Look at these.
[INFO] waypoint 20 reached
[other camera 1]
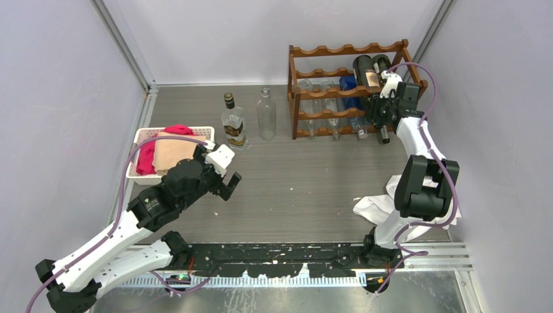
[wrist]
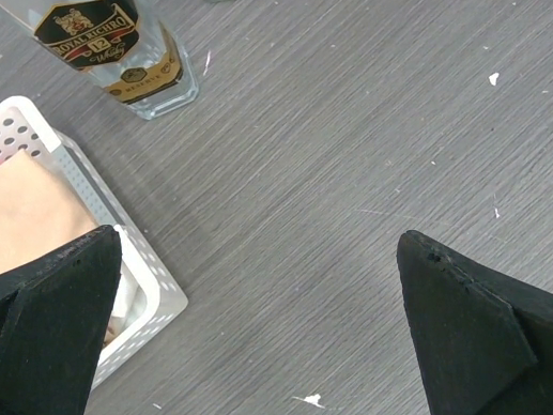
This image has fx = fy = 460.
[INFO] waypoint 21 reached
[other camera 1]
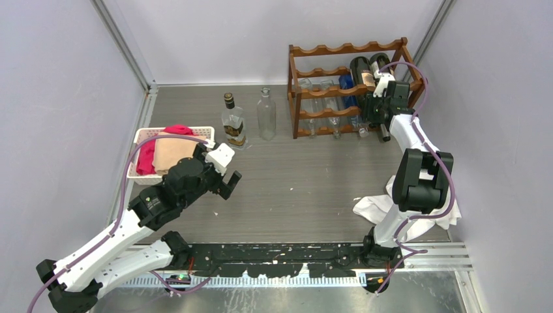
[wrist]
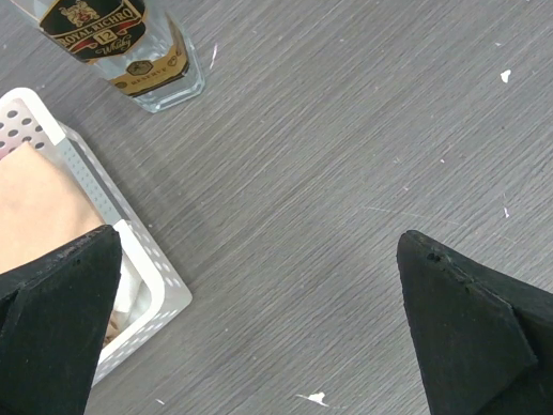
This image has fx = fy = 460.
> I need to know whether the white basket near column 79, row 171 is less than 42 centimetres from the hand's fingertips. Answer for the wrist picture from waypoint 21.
Yes
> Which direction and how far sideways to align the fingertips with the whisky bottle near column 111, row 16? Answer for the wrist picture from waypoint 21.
Roughly 9.1 centimetres to the left for the whisky bottle near column 111, row 16.
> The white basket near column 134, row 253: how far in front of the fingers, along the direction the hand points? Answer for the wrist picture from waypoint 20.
7.5 centimetres ahead.
